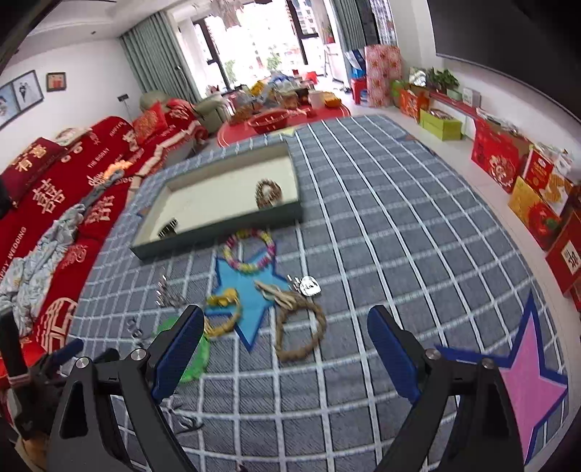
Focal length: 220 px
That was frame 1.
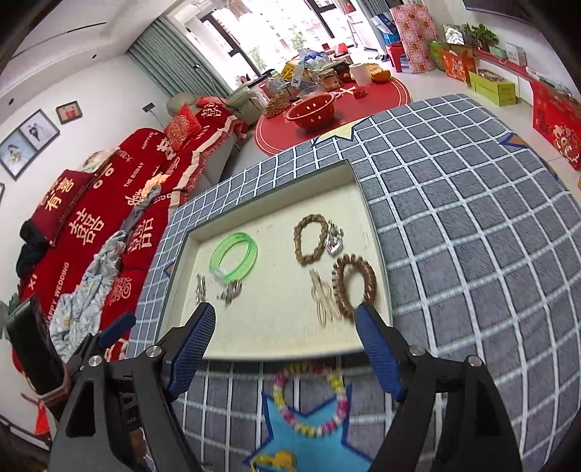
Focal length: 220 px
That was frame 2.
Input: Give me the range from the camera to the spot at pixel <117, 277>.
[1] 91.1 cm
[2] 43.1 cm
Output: [1]
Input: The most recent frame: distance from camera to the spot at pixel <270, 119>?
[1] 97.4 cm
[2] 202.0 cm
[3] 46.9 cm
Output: [1]
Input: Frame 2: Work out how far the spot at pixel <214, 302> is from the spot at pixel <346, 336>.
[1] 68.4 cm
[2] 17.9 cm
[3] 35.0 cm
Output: [2]
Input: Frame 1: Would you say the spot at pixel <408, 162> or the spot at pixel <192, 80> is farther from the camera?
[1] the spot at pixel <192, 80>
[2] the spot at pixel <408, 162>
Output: [1]
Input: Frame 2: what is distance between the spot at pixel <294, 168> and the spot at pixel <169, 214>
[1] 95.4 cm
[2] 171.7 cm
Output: [1]
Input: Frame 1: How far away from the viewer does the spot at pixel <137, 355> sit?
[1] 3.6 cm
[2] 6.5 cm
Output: [2]
